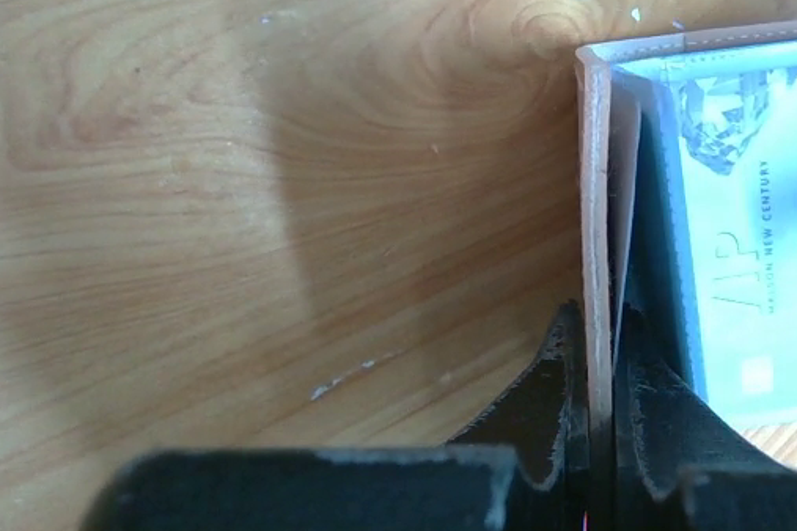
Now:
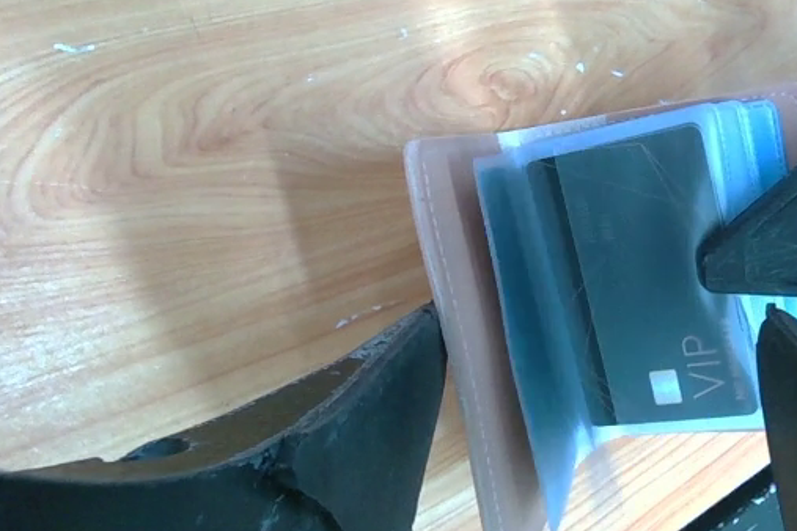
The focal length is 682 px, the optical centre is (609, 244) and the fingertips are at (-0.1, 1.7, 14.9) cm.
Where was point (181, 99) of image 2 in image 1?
[38, 50]
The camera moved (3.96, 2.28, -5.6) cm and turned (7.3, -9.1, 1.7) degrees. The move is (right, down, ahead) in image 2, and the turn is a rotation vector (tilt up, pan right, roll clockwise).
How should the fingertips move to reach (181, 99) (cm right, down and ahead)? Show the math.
Same point in image 1: (38, 50)
Lens distortion: small
Without the rotation = (38, 50) rotated by (-7.3, 9.1, -1.7) degrees = (209, 170)
Parallax in y = 170 − 99 = 71 px
Pixels from centre = 170 − 244 = -74 px
Depth = (focal length × move down − pixels from centre × move ahead) / parallax = (682 × 2.28 − (-74) × (-5.6)) / 71 = (1554.96 − 414.4) / 71 = 1140.56 / 71 = 16.1 cm
Right of the camera = (x − centre x) × depth / focal length = (181 − 609) × 16.1 / 682 = -10.1 cm
Down from the camera = (y − centre y) × depth / focal length = (99 − 244) × 16.1 / 682 = -3.4 cm
From the fingertips = (right, down, depth) − fingertips = (-10.1, -3.4, 16.1) − (-0.1, 1.7, 14.9) = (-10.0, -5.1, 1.2) cm
Between the fingers? no
